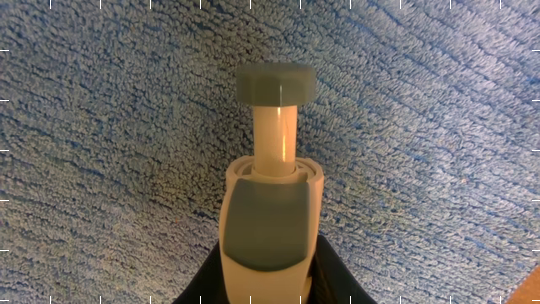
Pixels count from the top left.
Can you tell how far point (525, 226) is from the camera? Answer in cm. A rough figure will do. About 12 cm
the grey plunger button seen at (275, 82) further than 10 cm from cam No
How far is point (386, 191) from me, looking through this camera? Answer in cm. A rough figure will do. About 11 cm
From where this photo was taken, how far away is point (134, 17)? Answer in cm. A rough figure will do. About 9 cm
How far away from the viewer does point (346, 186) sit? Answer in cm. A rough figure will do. About 11 cm
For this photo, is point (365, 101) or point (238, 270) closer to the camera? Point (238, 270)
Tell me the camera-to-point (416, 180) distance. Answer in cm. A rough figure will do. About 11 cm
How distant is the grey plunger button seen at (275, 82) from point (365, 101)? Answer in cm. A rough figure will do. About 5 cm
